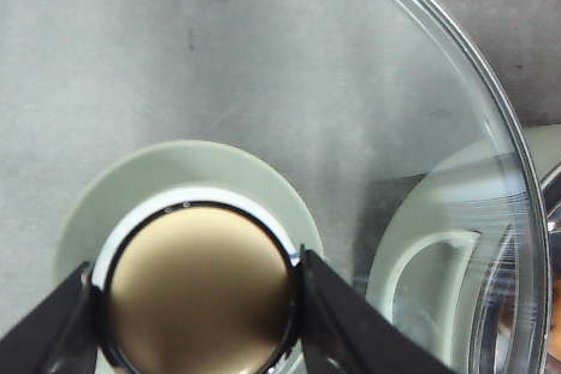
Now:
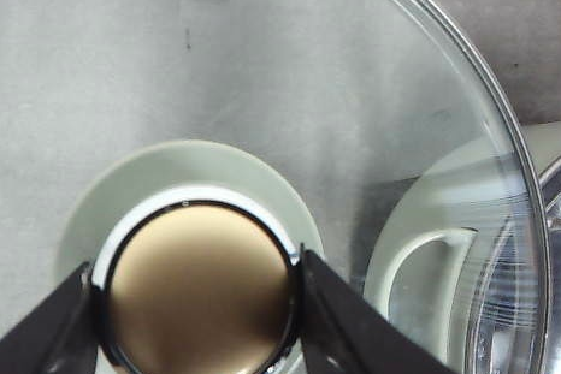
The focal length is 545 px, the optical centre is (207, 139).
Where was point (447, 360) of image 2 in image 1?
[448, 360]
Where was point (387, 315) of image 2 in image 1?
[388, 316]
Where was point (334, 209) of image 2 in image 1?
[336, 211]
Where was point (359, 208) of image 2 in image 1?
[362, 210]
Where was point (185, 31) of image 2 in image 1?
[188, 32]
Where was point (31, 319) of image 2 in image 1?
on the gripper
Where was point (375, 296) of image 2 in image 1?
[376, 297]
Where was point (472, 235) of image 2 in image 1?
[476, 237]
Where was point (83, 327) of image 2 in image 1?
on the gripper
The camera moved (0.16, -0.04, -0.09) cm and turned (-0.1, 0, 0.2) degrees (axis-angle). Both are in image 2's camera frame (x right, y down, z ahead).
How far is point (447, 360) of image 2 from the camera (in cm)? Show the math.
Same point in image 1: (448, 360)
Lens distortion: small
Corrected for the turn = (448, 360) rotated by (0.1, 0, -0.2) degrees = (449, 358)
Disparity in x = 449 − 447 = 2 px, too small to triangulate
Depth by eye ≈ 24.0 cm
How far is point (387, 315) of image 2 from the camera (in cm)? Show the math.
Same point in image 1: (388, 316)
Lens distortion: small
Corrected for the turn = (388, 316) rotated by (0.1, 0, -0.2) degrees = (389, 314)
Disparity in x = 389 − 387 = 2 px, too small to triangulate
Depth by eye ≈ 29.6 cm
